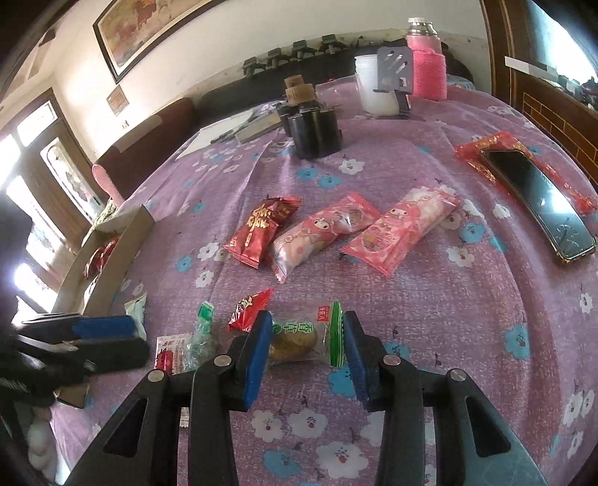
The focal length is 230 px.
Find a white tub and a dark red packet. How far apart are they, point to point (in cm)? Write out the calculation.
White tub: pixel (373, 85), depth ~ 26.4 cm
Dark red packet: pixel (262, 231), depth ~ 17.8 cm
Gap in the image plane ~ 27.6 cm
Depth gap = 26.4 - 17.8 = 8.6 cm
Distance = sqrt(gap in the image plane**2 + depth gap**2) = sqrt(27.6**2 + 8.6**2) = 28.9 cm
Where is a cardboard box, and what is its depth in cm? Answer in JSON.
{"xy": [112, 261], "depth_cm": 21.6}
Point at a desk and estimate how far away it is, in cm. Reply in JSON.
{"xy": [429, 306], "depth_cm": 12.1}
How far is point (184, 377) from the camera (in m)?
0.070
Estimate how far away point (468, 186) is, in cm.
16.4
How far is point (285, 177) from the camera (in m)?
0.245
